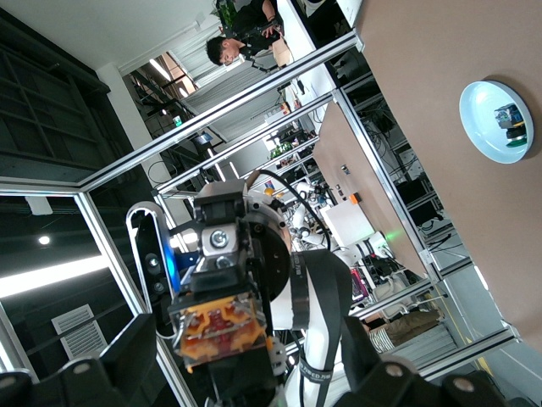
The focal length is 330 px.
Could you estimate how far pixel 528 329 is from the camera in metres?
0.991

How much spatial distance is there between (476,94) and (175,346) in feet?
2.509

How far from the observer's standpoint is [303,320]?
367 millimetres

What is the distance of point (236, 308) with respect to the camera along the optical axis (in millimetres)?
175

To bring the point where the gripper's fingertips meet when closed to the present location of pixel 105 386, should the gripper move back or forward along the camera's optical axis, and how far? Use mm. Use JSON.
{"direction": "back", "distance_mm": 65}

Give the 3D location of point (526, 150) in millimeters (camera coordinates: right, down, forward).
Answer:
(479, -103, 614)

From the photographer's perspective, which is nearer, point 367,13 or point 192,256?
point 192,256

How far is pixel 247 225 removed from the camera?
22.9cm

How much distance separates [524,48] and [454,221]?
0.694 m

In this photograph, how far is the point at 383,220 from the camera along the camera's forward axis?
7.249ft

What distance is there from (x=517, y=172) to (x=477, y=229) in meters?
0.338

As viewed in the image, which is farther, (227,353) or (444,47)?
(444,47)

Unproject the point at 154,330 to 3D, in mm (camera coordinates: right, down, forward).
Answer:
(-54, 57, 148)

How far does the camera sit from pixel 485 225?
3.064ft

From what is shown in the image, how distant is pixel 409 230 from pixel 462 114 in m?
1.138

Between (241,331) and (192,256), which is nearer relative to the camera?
(241,331)

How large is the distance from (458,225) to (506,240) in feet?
0.796

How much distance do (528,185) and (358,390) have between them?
0.786m

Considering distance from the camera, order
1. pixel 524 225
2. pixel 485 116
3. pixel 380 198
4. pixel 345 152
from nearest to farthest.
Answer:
pixel 485 116 → pixel 524 225 → pixel 380 198 → pixel 345 152

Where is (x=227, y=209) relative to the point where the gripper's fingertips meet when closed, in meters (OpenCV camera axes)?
(-0.017, -0.057, 0.034)

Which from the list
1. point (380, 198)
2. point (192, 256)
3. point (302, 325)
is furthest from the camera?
point (380, 198)

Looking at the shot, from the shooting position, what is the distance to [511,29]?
0.546m

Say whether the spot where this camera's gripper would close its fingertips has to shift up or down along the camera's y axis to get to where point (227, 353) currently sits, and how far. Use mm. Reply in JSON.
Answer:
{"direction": "down", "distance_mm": 19}

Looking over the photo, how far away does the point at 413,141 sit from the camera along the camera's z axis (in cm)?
111.4

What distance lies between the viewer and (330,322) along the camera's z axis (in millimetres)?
367

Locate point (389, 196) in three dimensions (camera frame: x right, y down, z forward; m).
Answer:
(0.635, -0.047, 1.793)

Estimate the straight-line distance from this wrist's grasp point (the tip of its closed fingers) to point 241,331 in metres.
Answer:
0.016
